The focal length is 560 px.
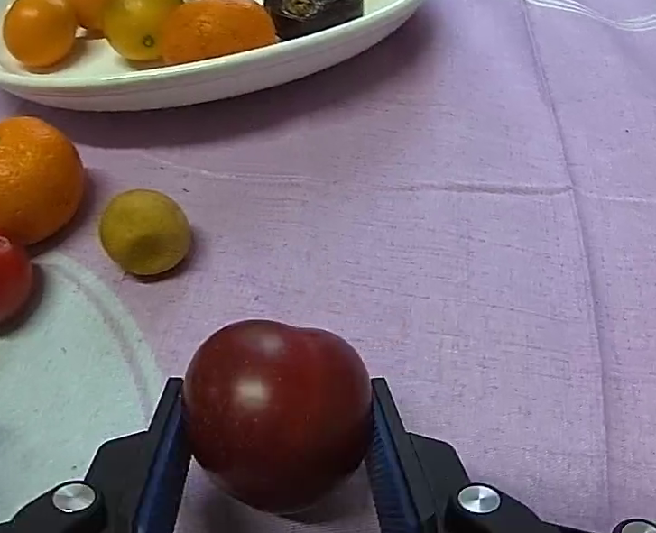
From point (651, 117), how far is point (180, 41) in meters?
0.193

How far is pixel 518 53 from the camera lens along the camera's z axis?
0.762 ft

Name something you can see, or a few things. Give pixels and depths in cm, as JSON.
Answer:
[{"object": "dark plum", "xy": [276, 416], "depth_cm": 9.6}]

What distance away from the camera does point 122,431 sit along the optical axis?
0.135 m

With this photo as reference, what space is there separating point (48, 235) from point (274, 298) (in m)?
0.081

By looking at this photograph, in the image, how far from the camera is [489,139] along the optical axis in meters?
0.199

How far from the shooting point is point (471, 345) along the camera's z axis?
14.8 cm

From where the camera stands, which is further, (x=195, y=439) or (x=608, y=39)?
(x=608, y=39)

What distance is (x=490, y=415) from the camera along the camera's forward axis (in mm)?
135

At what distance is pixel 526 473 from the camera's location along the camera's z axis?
0.124 m

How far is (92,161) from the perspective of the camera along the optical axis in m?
0.201

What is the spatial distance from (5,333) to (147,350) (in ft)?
0.166

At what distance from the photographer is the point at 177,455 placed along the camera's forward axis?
98mm

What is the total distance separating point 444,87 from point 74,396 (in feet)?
0.592

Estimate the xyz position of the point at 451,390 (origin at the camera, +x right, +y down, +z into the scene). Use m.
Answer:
(0.033, 0.032, 0.141)

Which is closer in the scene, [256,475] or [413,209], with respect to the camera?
[256,475]

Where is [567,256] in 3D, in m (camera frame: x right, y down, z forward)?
(0.076, -0.003, 0.164)

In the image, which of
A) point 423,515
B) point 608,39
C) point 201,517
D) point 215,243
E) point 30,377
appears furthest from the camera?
point 608,39
